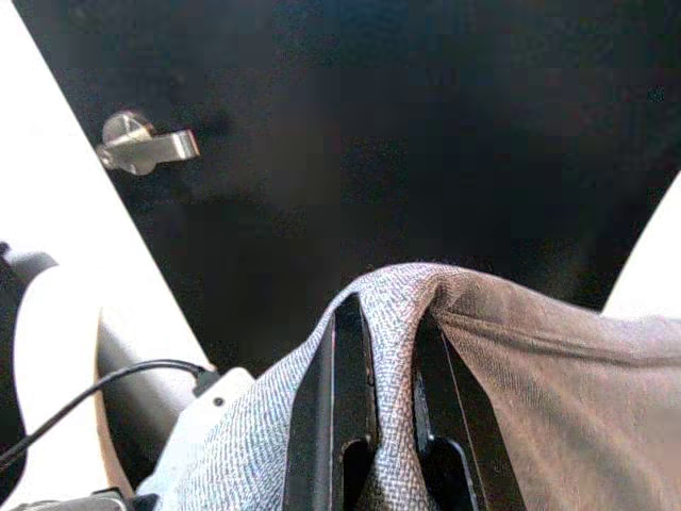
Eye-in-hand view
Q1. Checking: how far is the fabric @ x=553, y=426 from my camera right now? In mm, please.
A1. 117 millimetres

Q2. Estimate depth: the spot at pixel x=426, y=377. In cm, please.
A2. 7.7 centimetres

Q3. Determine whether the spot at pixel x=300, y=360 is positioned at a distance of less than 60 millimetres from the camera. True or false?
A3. False

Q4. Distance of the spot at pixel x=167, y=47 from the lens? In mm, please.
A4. 367 millimetres

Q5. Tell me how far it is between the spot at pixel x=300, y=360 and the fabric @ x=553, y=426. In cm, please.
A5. 7.1 centimetres

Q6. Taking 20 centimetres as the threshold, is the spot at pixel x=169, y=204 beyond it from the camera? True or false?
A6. True

